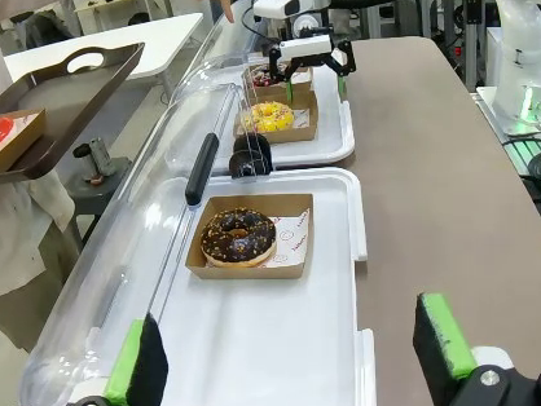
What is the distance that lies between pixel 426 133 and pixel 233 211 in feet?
1.169

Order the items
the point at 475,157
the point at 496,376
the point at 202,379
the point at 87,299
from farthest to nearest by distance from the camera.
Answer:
the point at 475,157, the point at 202,379, the point at 87,299, the point at 496,376

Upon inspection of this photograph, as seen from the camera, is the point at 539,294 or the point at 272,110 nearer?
the point at 539,294

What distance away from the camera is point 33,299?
2.648 ft

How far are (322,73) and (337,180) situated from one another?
397 mm

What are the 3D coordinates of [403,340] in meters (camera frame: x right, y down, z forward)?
(0.135, 0.141, 0.453)

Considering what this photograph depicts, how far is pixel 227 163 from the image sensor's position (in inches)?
27.87

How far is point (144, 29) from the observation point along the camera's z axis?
5.196ft

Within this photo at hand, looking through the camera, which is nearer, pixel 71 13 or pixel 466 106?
pixel 466 106

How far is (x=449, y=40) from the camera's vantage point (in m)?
2.658

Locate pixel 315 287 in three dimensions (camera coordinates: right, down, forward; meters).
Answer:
(0.050, 0.095, 0.521)

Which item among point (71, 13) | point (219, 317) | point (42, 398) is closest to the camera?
point (42, 398)

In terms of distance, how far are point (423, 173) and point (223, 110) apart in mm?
325

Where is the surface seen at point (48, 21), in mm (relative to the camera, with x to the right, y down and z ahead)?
(-1781, -1455, 3290)

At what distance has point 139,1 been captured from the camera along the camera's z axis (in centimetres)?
352.1

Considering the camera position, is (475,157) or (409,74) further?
(409,74)

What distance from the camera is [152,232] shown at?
37.1cm

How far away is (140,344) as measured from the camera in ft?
0.430

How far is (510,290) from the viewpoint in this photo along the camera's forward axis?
0.475 metres

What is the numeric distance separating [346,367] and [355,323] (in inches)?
1.75

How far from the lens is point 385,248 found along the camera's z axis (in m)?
0.557

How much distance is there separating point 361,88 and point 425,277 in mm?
492

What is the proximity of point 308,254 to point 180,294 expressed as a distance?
0.159 meters
